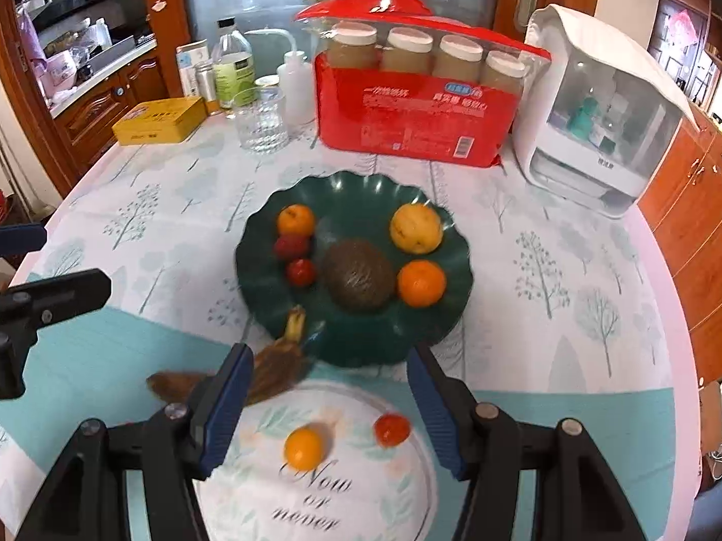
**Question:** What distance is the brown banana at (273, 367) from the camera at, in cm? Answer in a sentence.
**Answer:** Looking through the camera, the brown banana at (273, 367) is about 22.5 centimeters away.

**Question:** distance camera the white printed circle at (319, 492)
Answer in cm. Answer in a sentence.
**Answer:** Looking through the camera, the white printed circle at (319, 492) is about 20.2 centimeters away.

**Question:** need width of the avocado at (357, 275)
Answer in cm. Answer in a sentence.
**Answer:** The width across the avocado at (357, 275) works out to 5.7 centimeters.

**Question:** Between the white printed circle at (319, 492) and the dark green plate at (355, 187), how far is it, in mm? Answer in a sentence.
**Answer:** The segment joining the dark green plate at (355, 187) and the white printed circle at (319, 492) has a length of 330 millimeters.

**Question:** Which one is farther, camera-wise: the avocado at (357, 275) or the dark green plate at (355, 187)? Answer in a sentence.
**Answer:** Measured from the camera, the farther of the avocado at (357, 275) and the dark green plate at (355, 187) is the dark green plate.

